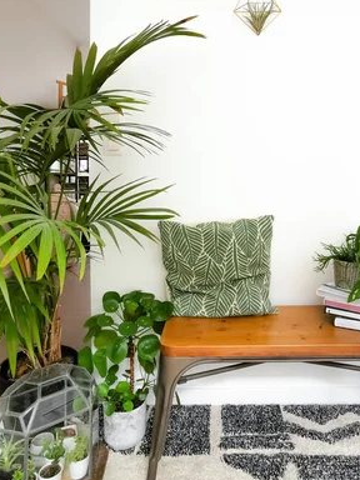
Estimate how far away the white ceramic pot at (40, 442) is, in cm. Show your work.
Edge pixels: (49, 431), (32, 456)
Real size ≈ 8.6 cm
Size in the image = √((49 - 32)² + (456 - 431)²) = 30 px
Focal length ≈ 420 px
Distance from the camera = focal length × real size / size in the image = 420 × 8.6 / 30 = 120.4 cm
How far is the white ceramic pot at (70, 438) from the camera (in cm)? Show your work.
Edge pixels: (65, 425), (70, 451)
Real size ≈ 8.1 cm
Size in the image = √((70 - 65)² + (451 - 425)²) = 26 px
Distance from the camera = focal length × real size / size in the image = 420 × 8.1 / 26 = 130.8 cm
